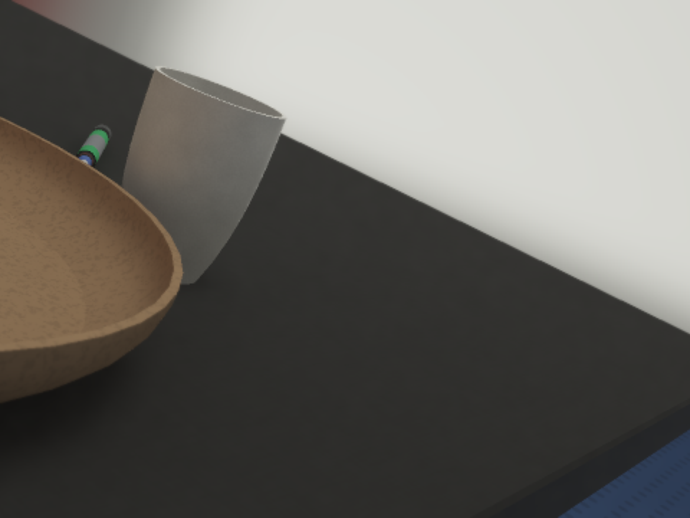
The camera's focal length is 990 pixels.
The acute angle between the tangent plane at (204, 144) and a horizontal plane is 89 deg.
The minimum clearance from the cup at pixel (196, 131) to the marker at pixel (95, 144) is 86 mm.
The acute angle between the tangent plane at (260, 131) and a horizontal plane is 90 deg.
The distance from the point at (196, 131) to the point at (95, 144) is 181 mm.
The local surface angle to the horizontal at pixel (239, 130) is 90 deg.
